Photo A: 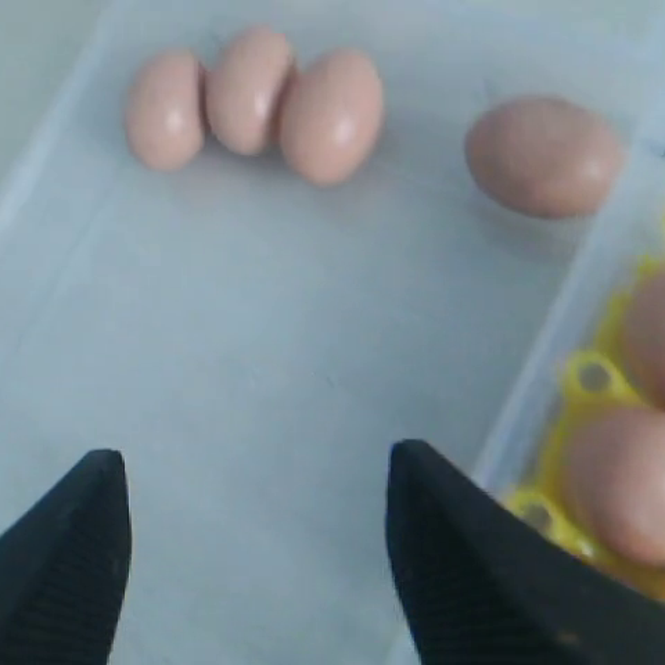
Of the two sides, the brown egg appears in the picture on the left.
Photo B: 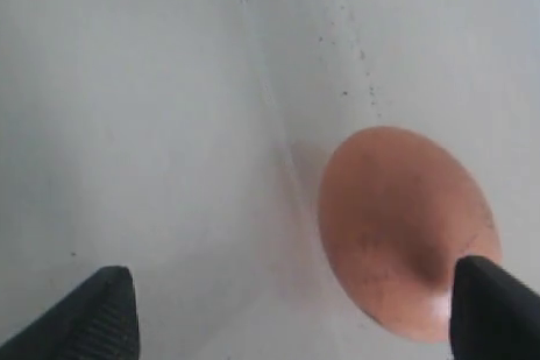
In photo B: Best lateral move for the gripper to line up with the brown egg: right.
